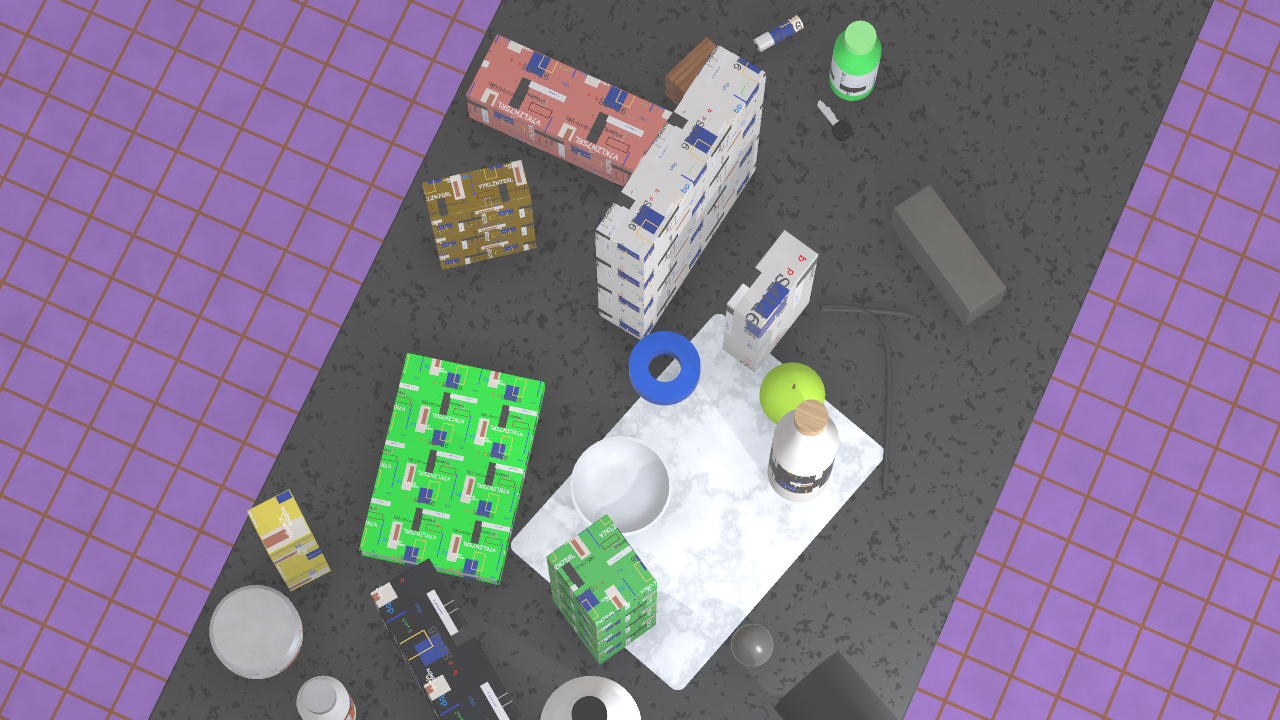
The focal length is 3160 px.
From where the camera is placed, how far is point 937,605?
299.9 centimetres

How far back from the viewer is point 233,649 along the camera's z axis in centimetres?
295.3

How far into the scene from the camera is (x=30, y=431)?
12.604 feet

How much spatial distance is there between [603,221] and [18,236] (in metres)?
1.331

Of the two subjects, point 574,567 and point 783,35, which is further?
point 783,35

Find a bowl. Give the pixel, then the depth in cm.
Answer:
(621, 484), 302.4 cm

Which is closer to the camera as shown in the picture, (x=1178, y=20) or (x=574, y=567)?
(x=574, y=567)

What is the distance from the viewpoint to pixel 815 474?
2910mm

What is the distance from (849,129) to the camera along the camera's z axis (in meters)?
3.113

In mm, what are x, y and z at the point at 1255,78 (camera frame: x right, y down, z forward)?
(769, -352, 3955)

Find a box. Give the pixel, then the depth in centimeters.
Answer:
[288,540], 282.5 centimeters

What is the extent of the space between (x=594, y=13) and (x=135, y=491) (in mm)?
1014

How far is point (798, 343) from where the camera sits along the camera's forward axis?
10.049 ft

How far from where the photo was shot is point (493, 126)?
311.1 cm

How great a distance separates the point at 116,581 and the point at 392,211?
0.565m

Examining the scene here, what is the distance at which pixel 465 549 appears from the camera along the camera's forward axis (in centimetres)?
298.7

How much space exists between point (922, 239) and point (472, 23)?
1101 millimetres

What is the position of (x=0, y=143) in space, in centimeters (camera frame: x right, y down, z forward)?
(-79.5, -26.9, 393.3)

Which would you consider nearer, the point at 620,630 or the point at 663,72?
the point at 620,630
